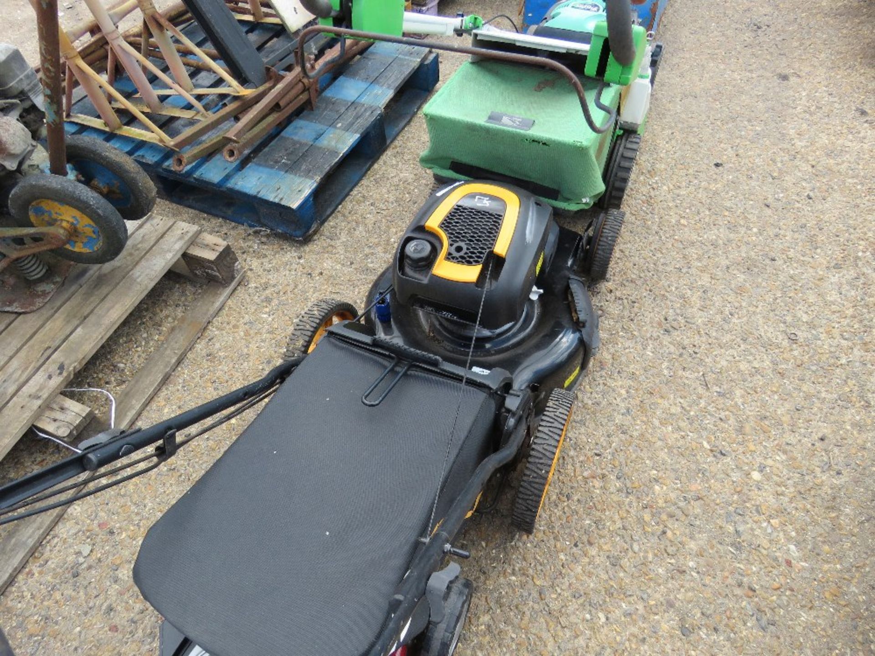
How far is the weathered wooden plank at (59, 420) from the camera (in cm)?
198.7
